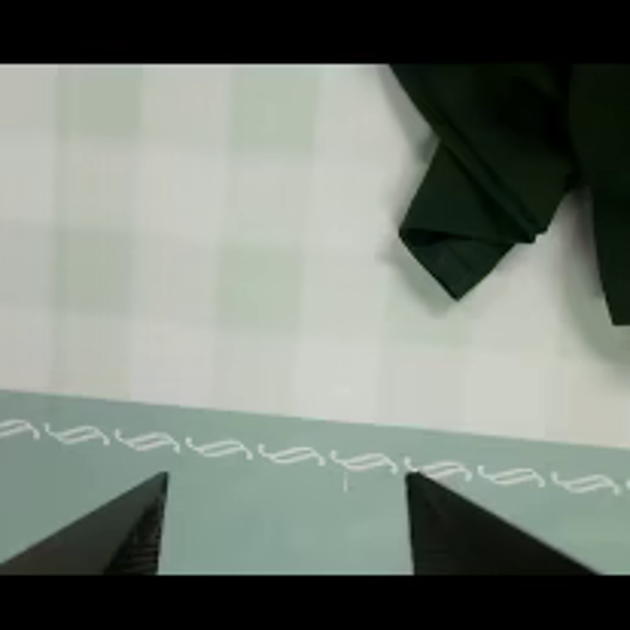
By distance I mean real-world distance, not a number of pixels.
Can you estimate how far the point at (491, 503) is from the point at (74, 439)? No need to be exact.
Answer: ~21 cm
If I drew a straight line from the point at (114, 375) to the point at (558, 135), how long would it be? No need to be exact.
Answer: ~23 cm
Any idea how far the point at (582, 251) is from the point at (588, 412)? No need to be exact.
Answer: ~8 cm
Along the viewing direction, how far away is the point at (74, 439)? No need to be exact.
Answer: ~34 cm
